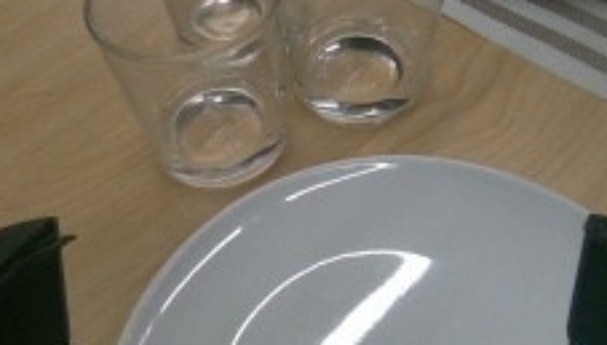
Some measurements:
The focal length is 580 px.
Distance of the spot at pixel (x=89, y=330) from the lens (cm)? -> approx. 22.5 centimetres
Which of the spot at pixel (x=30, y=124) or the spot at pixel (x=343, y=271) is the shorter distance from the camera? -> the spot at pixel (x=343, y=271)
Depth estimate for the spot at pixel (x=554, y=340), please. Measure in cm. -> approx. 21.0 centimetres
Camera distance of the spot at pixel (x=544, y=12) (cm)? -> approx. 31.7 centimetres
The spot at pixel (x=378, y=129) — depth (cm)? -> approx. 27.8 centimetres
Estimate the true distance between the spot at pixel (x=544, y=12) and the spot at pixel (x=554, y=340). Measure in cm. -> approx. 18.2 centimetres
